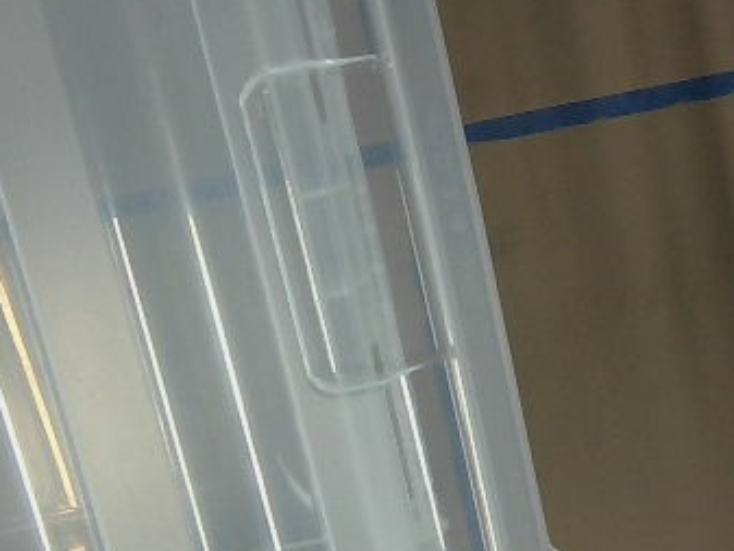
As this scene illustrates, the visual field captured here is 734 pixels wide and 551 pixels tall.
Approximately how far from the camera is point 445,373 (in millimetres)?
279

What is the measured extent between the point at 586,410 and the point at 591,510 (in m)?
0.049

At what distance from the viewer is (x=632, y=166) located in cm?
43.8

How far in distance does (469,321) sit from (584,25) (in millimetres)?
214

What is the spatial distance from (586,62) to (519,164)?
0.052 meters

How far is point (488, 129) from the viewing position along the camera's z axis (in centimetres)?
43.9

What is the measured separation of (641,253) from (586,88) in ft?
0.254

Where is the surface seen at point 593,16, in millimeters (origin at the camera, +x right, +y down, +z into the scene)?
(97, -111, 427)

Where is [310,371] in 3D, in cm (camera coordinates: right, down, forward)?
(-1.9, 3.2, 34.1)

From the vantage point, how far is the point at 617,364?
17.88 inches

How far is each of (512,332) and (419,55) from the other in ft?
0.729

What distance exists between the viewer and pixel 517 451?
26.7 centimetres

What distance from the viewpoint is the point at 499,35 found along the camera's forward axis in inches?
16.98

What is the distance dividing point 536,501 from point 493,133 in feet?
0.691

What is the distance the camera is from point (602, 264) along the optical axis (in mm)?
446

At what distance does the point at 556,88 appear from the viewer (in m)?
0.433

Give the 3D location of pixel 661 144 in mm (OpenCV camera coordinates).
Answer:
(129, -57, 436)

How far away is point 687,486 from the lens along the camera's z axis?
0.464m
